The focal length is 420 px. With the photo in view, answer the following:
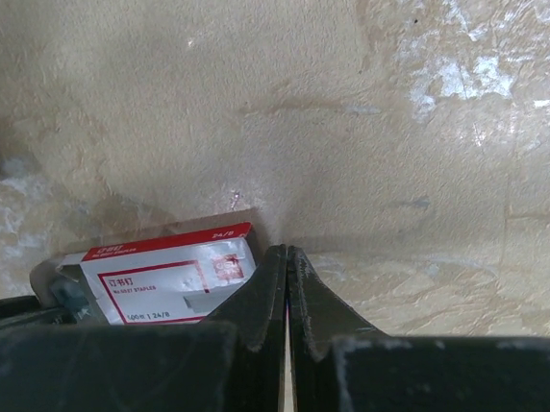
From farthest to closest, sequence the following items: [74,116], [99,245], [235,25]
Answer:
[99,245] > [74,116] > [235,25]

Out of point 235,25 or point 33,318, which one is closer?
point 235,25

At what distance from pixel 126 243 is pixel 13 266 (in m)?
0.060

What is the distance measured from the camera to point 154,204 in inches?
6.19

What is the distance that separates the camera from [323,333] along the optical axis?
0.240ft

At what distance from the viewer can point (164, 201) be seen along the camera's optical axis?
0.512ft

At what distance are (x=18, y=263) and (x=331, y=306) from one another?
6.07 inches

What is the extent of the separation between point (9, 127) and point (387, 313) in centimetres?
15.7

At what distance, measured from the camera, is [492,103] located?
122 mm

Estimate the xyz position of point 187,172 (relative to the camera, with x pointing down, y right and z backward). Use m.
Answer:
(-0.012, -0.031, -0.149)

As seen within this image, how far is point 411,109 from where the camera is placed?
12.7 centimetres

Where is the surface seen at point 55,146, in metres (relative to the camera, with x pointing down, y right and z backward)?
(-0.022, -0.079, -0.153)

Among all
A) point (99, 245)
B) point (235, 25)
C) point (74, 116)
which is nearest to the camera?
point (235, 25)

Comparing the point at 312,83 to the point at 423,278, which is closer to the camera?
the point at 312,83

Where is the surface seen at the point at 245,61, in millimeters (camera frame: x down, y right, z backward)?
(-44, -9, -129)

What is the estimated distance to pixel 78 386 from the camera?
0.103 feet

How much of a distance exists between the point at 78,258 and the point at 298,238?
0.086 m

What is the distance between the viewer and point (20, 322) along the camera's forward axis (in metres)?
0.150

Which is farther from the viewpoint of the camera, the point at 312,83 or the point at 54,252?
the point at 54,252

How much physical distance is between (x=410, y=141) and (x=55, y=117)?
0.121 m

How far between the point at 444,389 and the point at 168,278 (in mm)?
137

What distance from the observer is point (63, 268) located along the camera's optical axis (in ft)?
0.534

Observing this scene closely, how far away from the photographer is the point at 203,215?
0.512 feet
